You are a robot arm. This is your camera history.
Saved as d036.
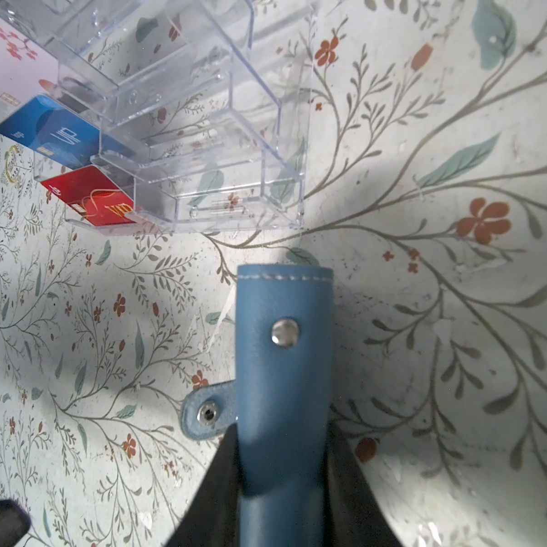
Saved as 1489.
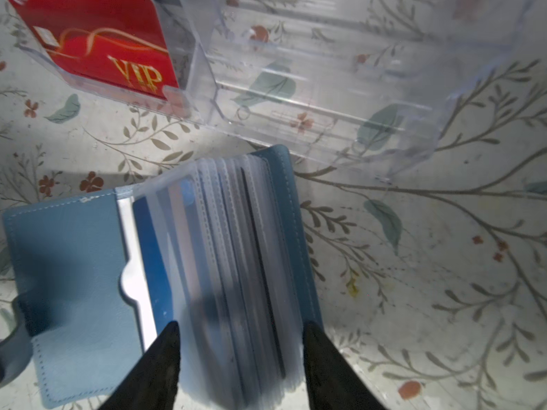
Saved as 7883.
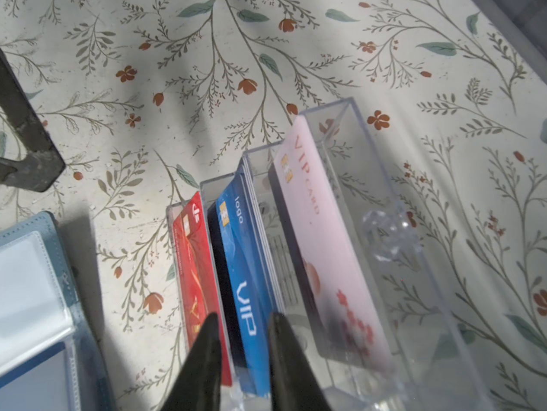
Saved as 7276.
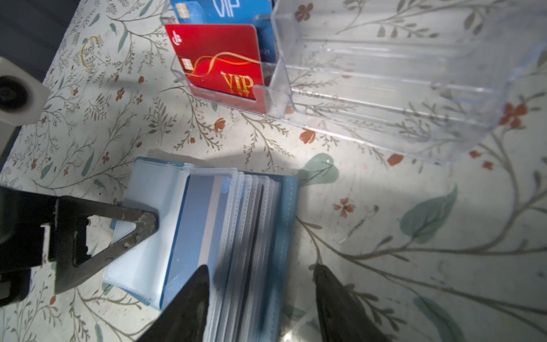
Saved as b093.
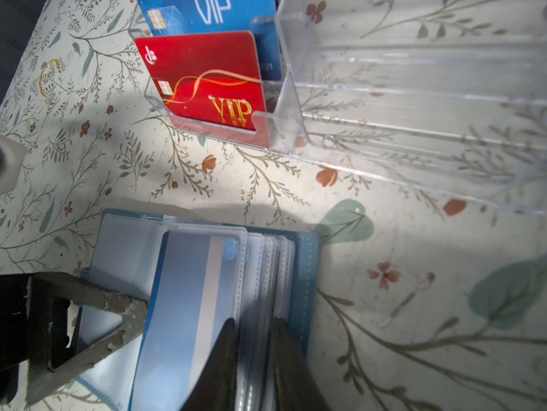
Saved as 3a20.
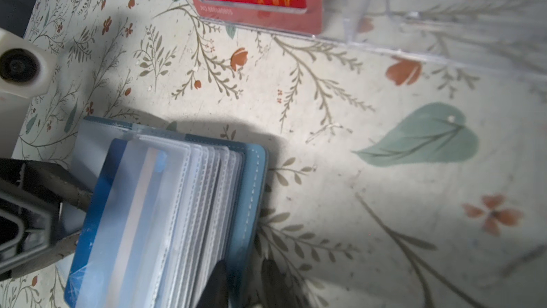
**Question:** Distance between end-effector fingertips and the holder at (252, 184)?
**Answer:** around 34 mm

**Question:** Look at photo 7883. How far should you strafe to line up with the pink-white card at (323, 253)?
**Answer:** right 31 mm

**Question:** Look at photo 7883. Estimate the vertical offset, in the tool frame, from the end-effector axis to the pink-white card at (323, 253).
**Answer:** up 8 mm

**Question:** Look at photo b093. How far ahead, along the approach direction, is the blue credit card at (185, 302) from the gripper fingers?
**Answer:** around 13 mm

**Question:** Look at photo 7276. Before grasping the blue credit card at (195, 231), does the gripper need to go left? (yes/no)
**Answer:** yes

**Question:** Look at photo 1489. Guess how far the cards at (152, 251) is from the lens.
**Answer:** around 109 mm

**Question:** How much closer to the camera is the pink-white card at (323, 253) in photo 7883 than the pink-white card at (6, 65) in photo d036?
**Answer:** 57 mm

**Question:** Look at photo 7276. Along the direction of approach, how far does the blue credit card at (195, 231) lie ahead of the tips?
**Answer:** around 31 mm

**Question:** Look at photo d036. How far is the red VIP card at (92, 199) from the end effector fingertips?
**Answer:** around 203 mm

